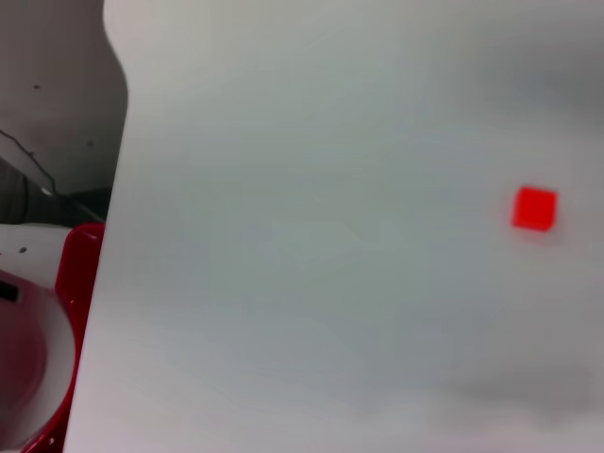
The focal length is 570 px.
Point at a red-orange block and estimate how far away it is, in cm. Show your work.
Position in the image: (535, 209)
Edges: (532, 231), (538, 187)
Size in pixels = √((538 − 532)² + (231 − 187)²) = 44 px
True size ≈ 2.1 cm
Depth = focal length × true size / size in pixels = 570 × 2.1 / 44 = 27.2 cm
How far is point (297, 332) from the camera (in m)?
0.258
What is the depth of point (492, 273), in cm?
25.6
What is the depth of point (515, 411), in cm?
24.0
